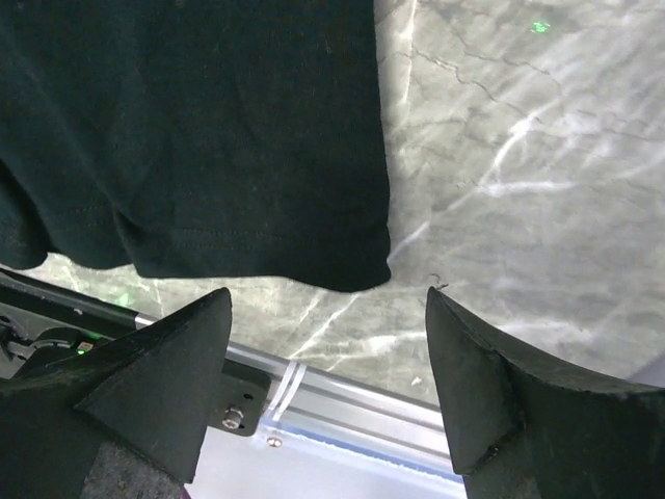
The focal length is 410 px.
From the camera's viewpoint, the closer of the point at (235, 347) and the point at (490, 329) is the point at (490, 329).
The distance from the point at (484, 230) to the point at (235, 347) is 0.145 m.
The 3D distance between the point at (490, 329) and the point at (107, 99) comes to 0.135 m.
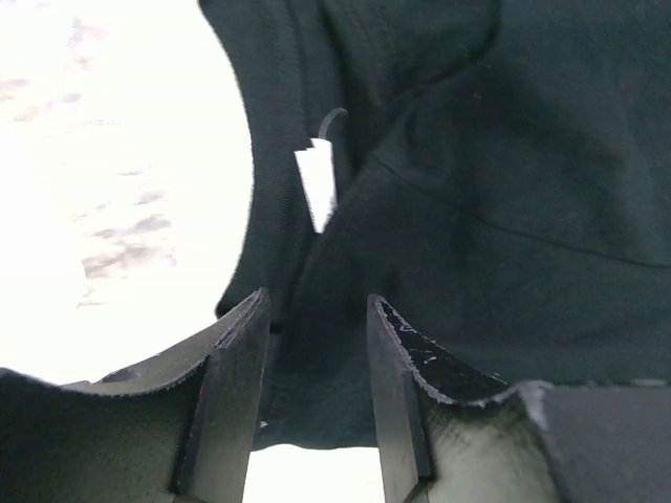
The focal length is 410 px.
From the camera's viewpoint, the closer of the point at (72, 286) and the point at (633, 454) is the point at (633, 454).
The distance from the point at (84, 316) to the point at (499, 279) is 0.177 m.
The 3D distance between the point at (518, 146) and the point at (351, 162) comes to 0.057 m.
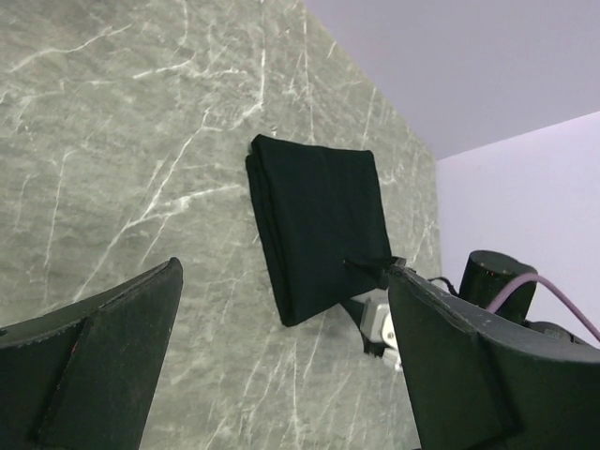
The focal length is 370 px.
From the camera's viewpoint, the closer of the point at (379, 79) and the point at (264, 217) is the point at (264, 217).
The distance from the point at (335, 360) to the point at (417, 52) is 0.593 m.
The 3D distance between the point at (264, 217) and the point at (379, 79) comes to 0.497 m.
